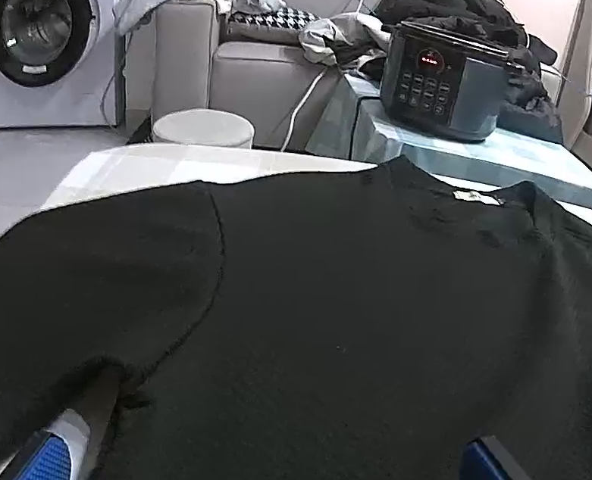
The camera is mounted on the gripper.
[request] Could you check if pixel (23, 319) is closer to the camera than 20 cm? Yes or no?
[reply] No.
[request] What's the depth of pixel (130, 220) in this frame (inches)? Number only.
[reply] 14.1
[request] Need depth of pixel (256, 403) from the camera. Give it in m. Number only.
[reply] 0.219
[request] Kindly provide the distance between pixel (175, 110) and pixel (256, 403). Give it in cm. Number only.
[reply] 159.1
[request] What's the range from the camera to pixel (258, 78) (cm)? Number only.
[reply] 159.0
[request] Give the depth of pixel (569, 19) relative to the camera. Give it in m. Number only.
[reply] 2.396
